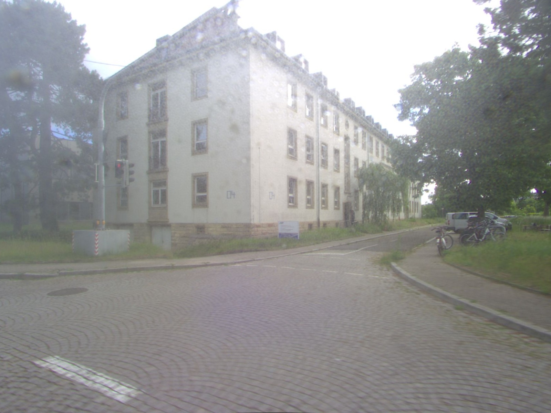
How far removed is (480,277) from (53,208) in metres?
24.1

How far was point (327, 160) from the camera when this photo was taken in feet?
100

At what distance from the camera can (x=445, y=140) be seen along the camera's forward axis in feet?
30.9

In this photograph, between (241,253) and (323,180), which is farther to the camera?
(323,180)

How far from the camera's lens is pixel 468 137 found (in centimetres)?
768

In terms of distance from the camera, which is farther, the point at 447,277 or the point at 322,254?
the point at 322,254

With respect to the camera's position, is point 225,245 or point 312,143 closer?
point 225,245

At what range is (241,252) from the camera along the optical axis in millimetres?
16470

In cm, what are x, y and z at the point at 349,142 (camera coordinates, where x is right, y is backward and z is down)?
(781, -3578, -649)

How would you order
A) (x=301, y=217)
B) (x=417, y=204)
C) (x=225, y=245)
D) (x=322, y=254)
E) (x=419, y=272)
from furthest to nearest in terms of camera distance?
(x=417, y=204)
(x=301, y=217)
(x=225, y=245)
(x=322, y=254)
(x=419, y=272)

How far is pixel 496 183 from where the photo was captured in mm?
22469

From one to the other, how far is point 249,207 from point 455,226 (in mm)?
20823

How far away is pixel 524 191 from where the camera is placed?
72.3ft

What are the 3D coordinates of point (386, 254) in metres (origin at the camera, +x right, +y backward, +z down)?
(4.56, -13.91, 1.91)

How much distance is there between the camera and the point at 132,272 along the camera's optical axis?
10.1 meters

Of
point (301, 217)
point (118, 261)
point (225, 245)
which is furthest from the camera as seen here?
point (301, 217)

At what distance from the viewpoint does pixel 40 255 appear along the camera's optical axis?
39.4 ft

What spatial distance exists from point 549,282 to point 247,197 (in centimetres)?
1573

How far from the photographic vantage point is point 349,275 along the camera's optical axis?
9.06m

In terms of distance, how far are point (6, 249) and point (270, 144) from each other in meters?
14.9

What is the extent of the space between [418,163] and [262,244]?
1604cm

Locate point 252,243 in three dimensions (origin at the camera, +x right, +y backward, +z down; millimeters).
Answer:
(-1159, -16860, 1782)

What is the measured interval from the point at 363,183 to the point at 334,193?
5182 mm
